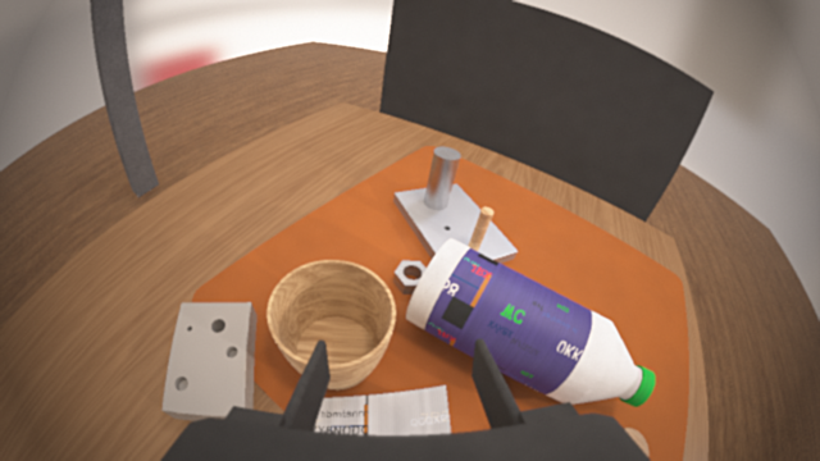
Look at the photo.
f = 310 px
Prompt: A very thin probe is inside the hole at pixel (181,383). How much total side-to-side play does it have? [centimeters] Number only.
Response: 1.0

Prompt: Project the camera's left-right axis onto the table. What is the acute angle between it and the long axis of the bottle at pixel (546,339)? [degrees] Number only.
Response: 32

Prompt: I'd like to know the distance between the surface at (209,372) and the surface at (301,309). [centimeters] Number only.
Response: 7.8

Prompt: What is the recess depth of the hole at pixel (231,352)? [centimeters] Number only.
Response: 0.6

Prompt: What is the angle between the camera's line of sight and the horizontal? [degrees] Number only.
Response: 41

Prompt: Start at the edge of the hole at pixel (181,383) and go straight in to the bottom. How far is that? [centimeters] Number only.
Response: 0.6

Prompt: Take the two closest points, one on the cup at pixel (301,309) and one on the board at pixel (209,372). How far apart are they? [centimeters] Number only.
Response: 2.8

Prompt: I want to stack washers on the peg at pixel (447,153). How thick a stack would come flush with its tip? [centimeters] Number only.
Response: 6.1

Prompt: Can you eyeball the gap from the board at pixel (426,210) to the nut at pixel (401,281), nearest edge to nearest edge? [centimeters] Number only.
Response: 1.7

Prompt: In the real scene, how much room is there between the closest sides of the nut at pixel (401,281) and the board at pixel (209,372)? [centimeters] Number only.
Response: 11.6

